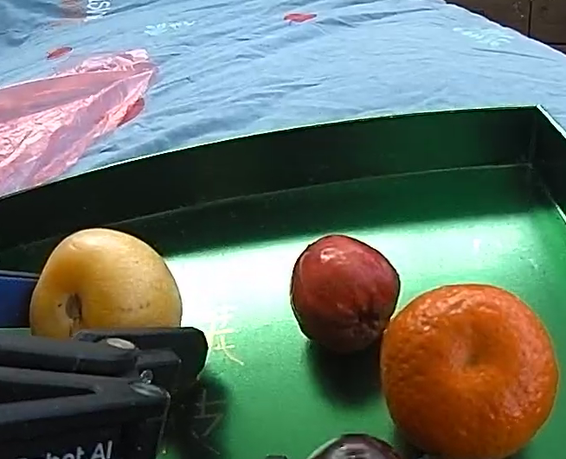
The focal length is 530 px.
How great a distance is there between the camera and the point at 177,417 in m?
0.156

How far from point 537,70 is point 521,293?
265 mm

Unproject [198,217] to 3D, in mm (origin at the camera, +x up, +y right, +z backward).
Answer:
(6, -39, -247)

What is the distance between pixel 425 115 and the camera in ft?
0.753

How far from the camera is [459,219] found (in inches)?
8.37

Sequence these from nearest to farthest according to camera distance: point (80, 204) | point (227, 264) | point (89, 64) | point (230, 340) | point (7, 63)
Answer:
point (230, 340)
point (227, 264)
point (80, 204)
point (89, 64)
point (7, 63)

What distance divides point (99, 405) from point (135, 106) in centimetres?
35.8

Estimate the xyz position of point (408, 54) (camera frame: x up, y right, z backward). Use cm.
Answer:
(14.8, 9.9, -41.6)

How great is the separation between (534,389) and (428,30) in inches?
18.46

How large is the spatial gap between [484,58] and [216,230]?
28.6 cm

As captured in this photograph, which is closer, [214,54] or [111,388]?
[111,388]

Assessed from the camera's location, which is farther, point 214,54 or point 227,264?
point 214,54

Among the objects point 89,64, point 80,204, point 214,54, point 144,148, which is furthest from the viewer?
point 89,64

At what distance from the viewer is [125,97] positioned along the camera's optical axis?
42.5 cm

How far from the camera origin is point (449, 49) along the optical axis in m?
0.426

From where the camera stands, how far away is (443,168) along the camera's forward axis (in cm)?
24.2

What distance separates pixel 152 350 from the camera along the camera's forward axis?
0.138m

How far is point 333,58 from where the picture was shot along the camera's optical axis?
43.2 centimetres

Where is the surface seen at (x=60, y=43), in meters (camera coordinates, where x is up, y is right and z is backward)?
(0.322, -0.373, -0.799)

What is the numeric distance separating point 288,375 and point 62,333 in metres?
0.072

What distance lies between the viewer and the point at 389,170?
9.62 inches

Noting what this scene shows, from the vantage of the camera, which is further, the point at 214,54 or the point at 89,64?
the point at 89,64

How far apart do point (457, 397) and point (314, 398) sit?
0.181ft
